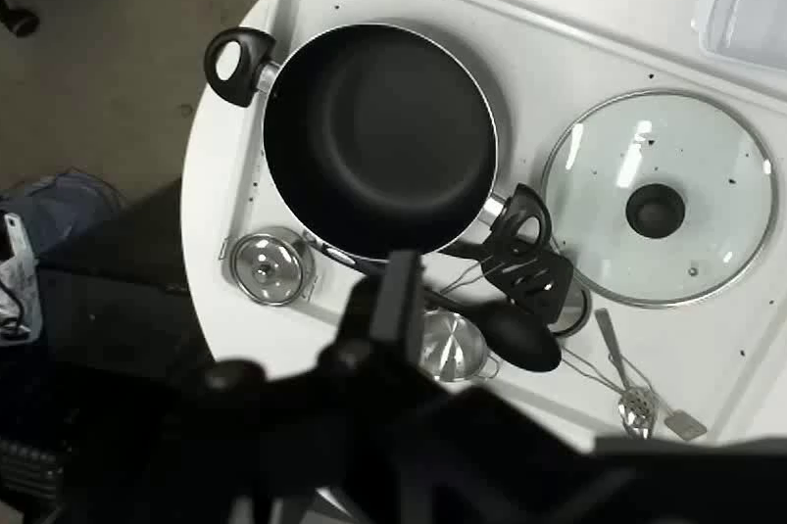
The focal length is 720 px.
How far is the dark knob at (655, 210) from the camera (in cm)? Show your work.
True span: about 6.0 cm
Opposite edges: (629, 198), (681, 223)
Span in the image = sqrt((681 - 629)^2 + (223 - 198)^2) = 58 px
Distance = focal length * true span / span in the image = 720 * 6.0 / 58 = 74.5 cm
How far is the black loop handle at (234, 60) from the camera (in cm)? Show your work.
True span: about 8.0 cm
Opposite edges: (219, 96), (249, 29)
Span in the image = sqrt((249 - 219)^2 + (96 - 29)^2) = 73 px
Distance = focal length * true span / span in the image = 720 * 8.0 / 73 = 78.9 cm
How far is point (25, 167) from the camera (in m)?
1.880
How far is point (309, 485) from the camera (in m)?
0.114
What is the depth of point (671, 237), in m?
0.792
